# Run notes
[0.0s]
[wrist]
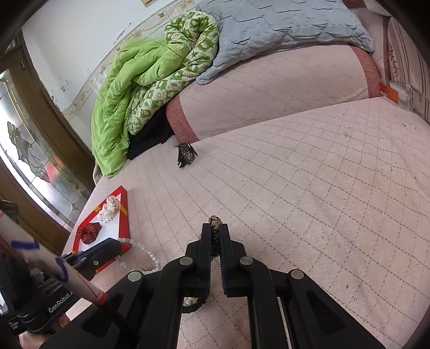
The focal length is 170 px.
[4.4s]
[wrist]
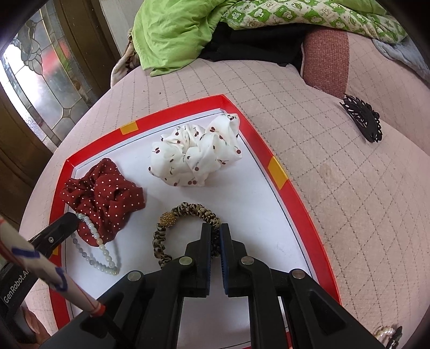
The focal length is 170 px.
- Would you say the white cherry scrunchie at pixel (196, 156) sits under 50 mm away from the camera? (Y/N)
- N
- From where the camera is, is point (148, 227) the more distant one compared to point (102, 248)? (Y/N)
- Y
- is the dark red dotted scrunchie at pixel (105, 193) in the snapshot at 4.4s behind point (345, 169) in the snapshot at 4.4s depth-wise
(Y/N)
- N
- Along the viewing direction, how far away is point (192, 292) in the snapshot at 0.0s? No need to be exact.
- approximately 63 mm
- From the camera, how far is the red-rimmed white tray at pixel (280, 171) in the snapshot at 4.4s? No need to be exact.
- approximately 126 mm
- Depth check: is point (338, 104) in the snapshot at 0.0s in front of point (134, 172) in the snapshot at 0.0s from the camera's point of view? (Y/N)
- Y
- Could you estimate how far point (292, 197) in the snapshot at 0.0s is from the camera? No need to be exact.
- approximately 232 mm
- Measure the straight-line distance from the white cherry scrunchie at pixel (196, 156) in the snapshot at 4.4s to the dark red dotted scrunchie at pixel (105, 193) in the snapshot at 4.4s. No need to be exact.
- approximately 92 mm
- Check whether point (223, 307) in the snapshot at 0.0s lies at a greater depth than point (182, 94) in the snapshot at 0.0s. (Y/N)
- N
